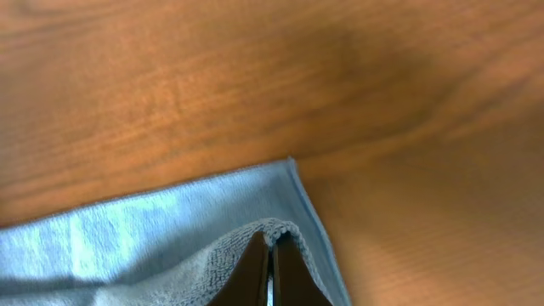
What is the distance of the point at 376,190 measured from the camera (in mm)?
182

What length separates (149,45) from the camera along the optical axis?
23.1 centimetres

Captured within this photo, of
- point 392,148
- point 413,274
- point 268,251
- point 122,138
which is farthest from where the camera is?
point 122,138

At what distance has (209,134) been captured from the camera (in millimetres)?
205

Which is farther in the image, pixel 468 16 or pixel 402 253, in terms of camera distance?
pixel 468 16

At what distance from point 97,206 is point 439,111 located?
25.4 cm

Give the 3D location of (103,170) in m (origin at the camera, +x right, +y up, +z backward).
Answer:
(-0.125, -0.014, -0.207)

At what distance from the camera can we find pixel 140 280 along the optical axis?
0.184 meters

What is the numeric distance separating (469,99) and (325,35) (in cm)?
11.4

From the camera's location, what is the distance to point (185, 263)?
18.1cm

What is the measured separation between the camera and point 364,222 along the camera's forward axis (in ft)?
0.585

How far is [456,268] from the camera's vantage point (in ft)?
0.545

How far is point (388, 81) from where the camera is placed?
0.200 metres

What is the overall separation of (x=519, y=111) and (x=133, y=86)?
0.284 meters

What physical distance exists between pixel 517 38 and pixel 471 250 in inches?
6.14

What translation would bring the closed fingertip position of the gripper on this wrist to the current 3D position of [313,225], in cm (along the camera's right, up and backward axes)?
(2.9, -1.3, -8.5)

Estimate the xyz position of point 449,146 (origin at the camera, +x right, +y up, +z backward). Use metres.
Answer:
(0.121, 0.003, -0.184)

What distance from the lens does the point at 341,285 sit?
6.68 inches

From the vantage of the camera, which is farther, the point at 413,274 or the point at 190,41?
the point at 190,41

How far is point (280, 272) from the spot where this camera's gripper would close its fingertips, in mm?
30

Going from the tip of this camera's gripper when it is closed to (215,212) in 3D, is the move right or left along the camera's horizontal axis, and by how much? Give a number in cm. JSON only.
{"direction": "left", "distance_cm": 3.7}

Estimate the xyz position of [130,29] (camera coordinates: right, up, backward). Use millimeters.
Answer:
(-121, 106, -238)

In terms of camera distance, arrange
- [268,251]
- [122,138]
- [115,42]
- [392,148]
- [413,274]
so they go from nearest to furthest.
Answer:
[268,251] < [413,274] < [392,148] < [122,138] < [115,42]

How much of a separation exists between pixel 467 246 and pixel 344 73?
13.9cm

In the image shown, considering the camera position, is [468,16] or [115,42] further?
[115,42]

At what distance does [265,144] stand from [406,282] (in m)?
0.125

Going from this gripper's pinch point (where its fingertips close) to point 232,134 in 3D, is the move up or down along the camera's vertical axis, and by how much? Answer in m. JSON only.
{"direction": "up", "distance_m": 0.047}
